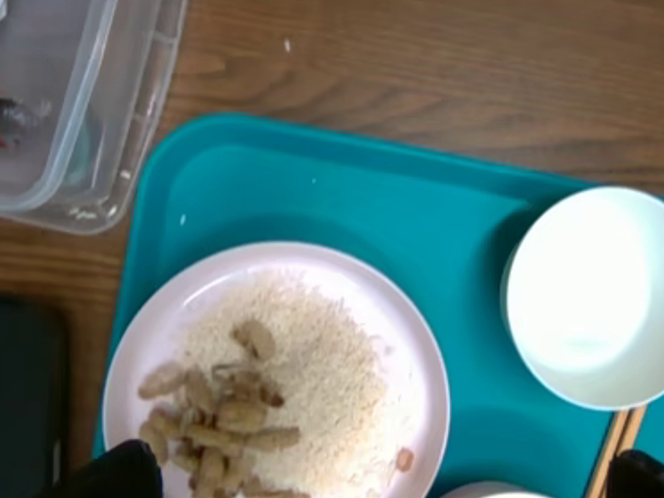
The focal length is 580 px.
For this image, determine the depth of the surface at (641, 284). [metres] Number only.
=> 0.331
What is the Euclidean distance between the surface at (282, 413) and the surface at (100, 241) (metres)? Number only.
=> 0.139
I want to know how far the surface at (611, 74) is from the camera. [metres] Number only.
=> 0.350
Give the depth of the surface at (100, 241) relative to the camera. [metres] Number only.
=> 0.336
how far away is the surface at (605, 136) from the camera in this shot
[metres] Number only.
=> 0.349
